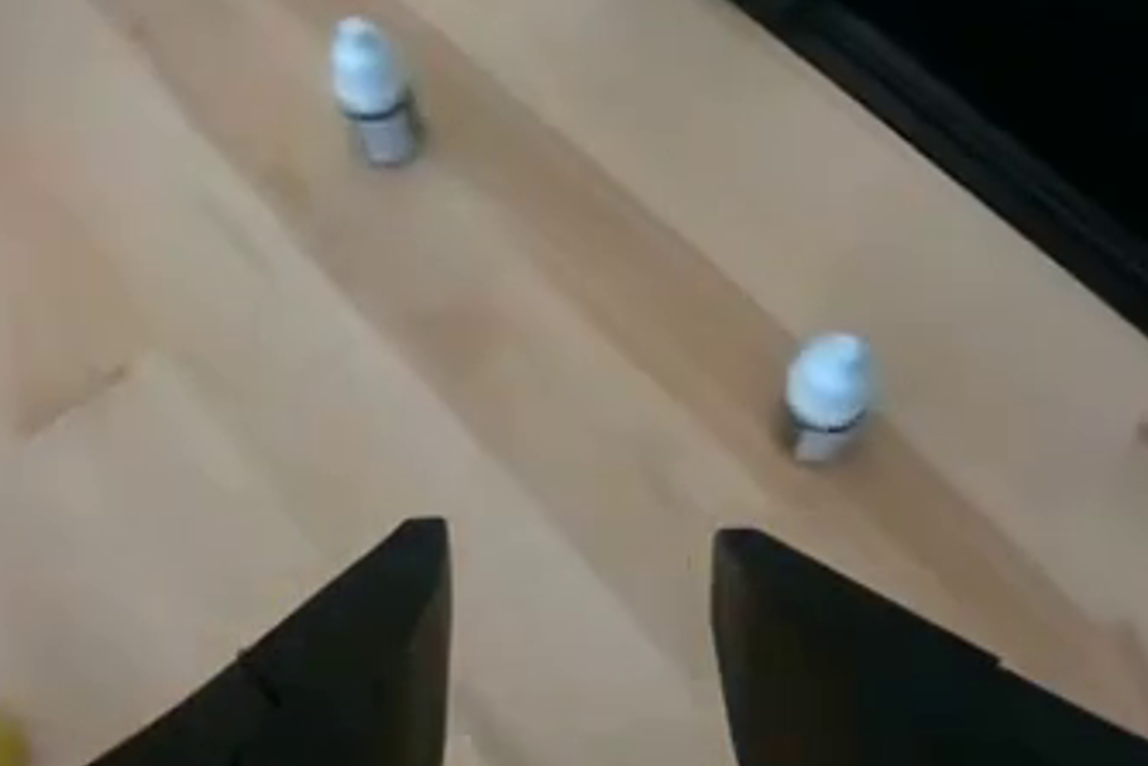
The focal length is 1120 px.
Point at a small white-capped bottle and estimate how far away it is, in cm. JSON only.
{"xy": [833, 376], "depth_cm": 23.0}
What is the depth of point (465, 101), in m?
0.317
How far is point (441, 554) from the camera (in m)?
0.099
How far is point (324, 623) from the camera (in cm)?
8.1
